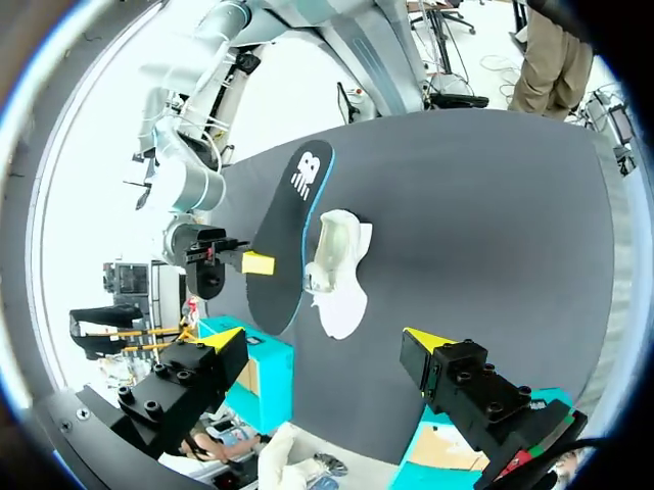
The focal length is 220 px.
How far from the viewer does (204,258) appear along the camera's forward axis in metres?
0.269

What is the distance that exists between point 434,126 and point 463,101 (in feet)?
1.559

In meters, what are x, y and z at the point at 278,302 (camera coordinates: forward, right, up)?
(0.267, -0.060, -0.067)

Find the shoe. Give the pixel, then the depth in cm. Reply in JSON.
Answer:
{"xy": [338, 272], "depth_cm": 41.0}

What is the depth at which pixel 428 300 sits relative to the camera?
0.406 m

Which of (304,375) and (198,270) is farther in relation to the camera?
(304,375)

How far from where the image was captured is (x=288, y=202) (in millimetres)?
253

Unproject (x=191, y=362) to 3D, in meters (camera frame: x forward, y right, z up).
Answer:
(0.062, -0.051, -0.043)

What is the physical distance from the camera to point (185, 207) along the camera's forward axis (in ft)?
1.231

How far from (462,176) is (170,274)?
3.457m

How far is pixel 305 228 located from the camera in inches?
9.69

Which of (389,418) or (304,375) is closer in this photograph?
(389,418)

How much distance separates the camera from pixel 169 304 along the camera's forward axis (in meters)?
2.556

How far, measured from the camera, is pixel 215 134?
104.34 inches

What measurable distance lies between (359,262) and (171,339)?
131.06 inches

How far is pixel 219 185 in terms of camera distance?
43.8 cm

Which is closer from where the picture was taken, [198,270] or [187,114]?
[198,270]

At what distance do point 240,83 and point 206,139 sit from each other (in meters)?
1.189
